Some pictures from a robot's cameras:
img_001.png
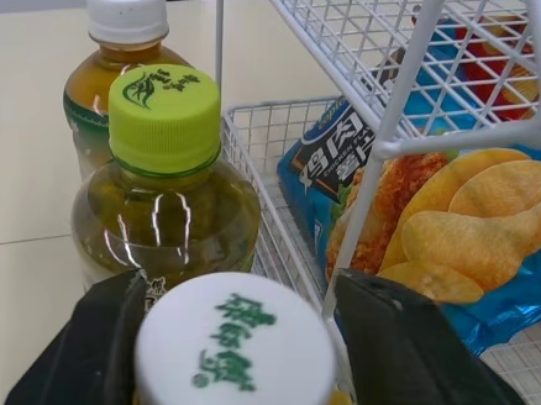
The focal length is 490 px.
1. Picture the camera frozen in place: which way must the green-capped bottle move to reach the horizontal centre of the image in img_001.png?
right
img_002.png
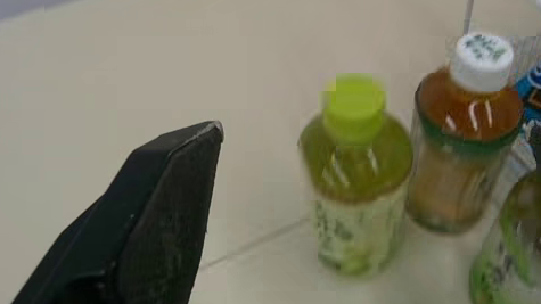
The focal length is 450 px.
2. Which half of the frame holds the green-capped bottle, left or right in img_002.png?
right
